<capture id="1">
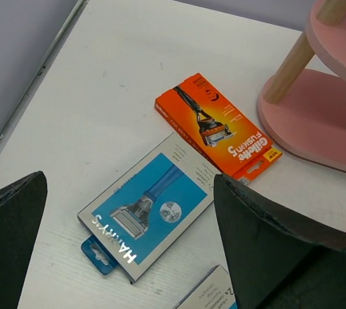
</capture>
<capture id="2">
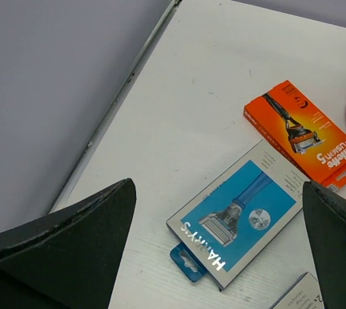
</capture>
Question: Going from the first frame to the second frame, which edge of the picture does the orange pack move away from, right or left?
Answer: left

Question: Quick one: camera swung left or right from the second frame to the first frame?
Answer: right

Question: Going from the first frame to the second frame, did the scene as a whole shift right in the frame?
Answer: yes

